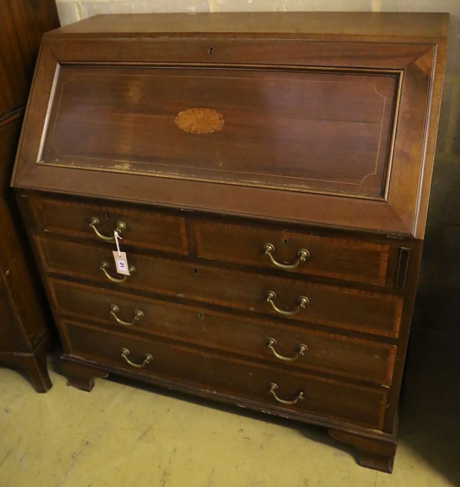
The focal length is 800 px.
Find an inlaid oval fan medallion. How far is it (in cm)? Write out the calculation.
Location: (199, 120)
Endpoints: (174, 119), (225, 121)
Apparent size = √((225 - 174)² + (121 - 119)²) = 51 px
Real size ≈ 12.8 cm
Distance = focal length × real size / apparent size = 800 × 12.8 / 51 = 200.8 cm
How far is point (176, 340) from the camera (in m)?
2.27
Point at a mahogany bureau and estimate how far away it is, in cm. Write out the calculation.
Location: (237, 206)
Endpoints: (74, 26), (398, 401)
Apparent size = √((398 - 74)² + (401 - 26)²) = 496 px
Real size ≈ 126.2 cm
Distance = focal length × real size / apparent size = 800 × 126.2 / 496 = 203.5 cm
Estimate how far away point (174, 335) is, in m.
2.26
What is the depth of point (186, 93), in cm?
204.3
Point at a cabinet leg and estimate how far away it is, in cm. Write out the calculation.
Location: (370, 449)
Endpoints: (329, 429), (392, 460)
Apparent size = √((392 - 329)² + (460 - 429)²) = 70 px
Real size ≈ 19.3 cm
Distance = focal length × real size / apparent size = 800 × 19.3 / 70 = 220.6 cm
